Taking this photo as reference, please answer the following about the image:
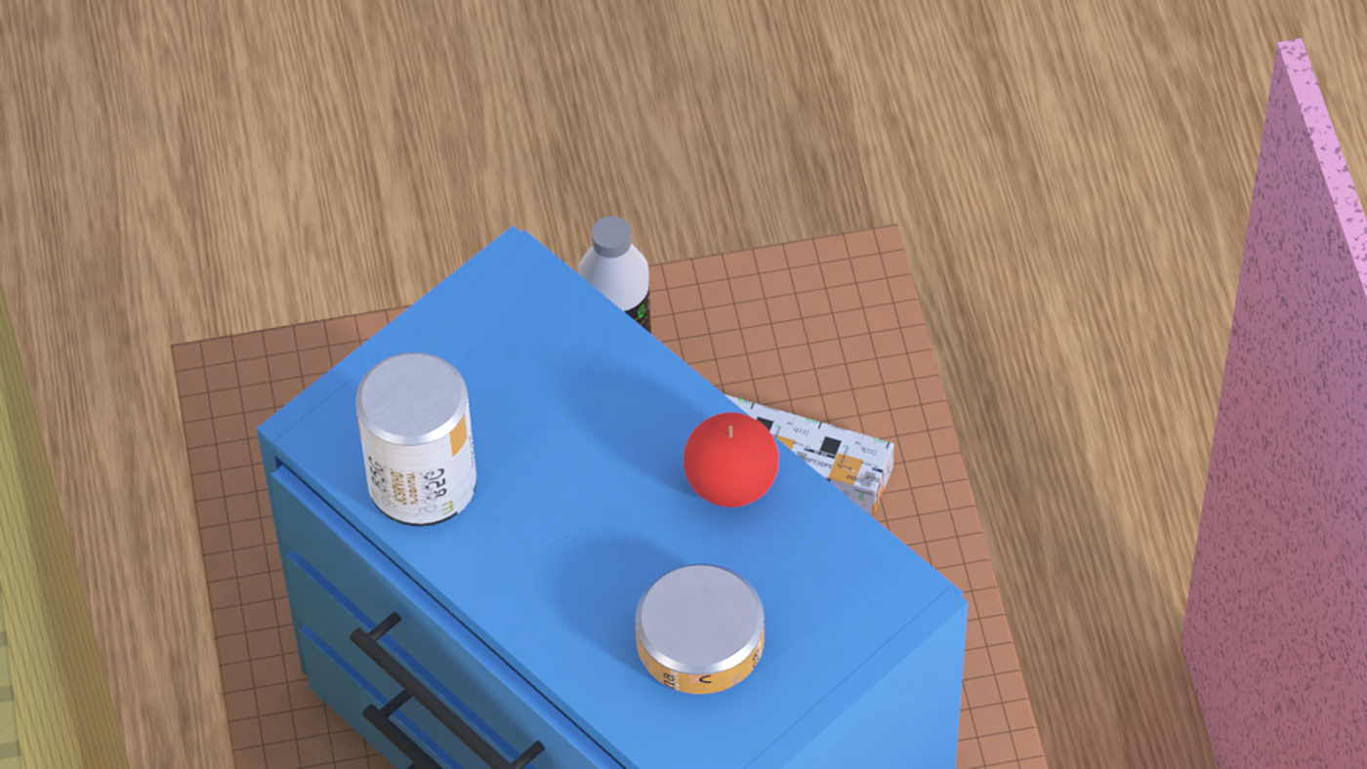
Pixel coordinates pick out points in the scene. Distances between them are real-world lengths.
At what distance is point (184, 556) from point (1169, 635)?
98.0 centimetres

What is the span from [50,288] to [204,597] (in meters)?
0.42

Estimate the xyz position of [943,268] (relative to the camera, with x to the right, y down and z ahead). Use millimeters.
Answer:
(271, -120, 4321)

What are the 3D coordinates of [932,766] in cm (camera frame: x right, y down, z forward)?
(17.6, 27.0, 293.4)

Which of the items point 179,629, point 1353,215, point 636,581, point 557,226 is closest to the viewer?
point 636,581

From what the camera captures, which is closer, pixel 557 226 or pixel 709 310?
pixel 709 310

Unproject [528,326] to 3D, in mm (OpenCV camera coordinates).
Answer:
(-109, -41, 2914)

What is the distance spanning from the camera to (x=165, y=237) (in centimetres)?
436.1

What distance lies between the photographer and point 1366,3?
4509 mm

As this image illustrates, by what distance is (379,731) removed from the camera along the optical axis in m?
3.05

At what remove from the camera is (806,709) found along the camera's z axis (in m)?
2.74

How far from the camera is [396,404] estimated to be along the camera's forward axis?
2.75 meters

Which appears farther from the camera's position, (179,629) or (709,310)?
(179,629)

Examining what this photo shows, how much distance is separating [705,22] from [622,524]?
1.76m

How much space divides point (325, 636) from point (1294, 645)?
0.98m

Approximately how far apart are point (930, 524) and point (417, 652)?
1.676 feet

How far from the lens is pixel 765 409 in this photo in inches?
127.17

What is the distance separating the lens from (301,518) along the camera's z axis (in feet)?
9.45

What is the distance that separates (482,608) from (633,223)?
1.61 metres

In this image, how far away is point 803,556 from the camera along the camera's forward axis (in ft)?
9.20

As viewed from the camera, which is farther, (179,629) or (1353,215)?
(179,629)

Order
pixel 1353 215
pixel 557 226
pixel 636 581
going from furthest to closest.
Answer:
pixel 557 226 > pixel 1353 215 > pixel 636 581

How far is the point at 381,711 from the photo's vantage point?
115.34 inches
